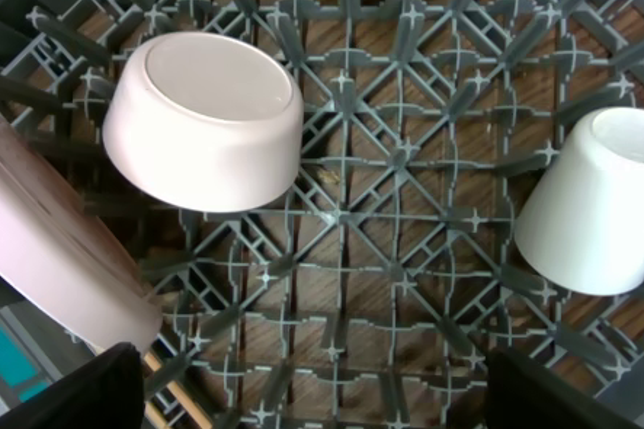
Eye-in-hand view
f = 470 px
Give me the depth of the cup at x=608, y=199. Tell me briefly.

That's 9 inches.

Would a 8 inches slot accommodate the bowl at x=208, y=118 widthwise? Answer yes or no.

yes

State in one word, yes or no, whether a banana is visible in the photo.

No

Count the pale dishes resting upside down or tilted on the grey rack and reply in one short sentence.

There are three pale dishes on the rack.

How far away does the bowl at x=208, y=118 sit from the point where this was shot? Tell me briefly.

The camera is 9 inches from the bowl at x=208, y=118.

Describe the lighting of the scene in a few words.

Soft, fairly even light

